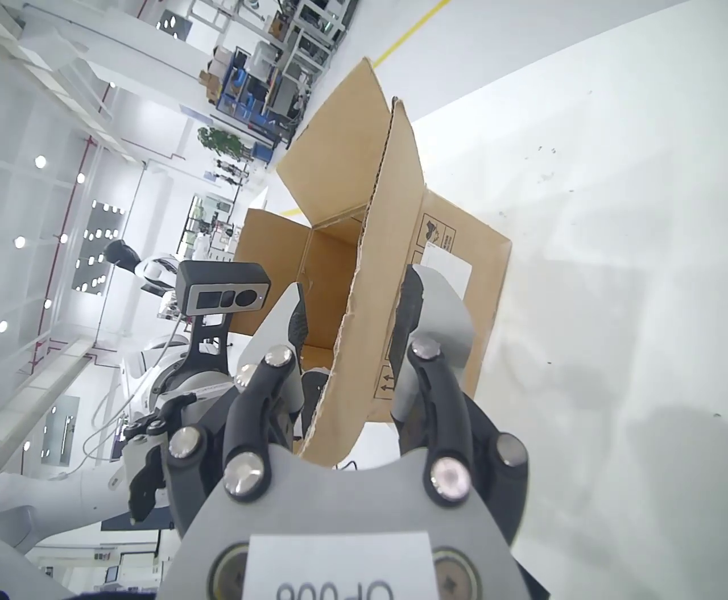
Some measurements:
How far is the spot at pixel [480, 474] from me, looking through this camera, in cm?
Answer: 6.3
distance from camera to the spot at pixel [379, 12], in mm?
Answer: 2859
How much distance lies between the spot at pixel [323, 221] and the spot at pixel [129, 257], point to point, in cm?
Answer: 218.3
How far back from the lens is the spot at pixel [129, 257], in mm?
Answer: 1936
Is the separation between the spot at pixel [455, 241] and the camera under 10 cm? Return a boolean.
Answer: False
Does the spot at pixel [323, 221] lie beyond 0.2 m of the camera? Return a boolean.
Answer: True
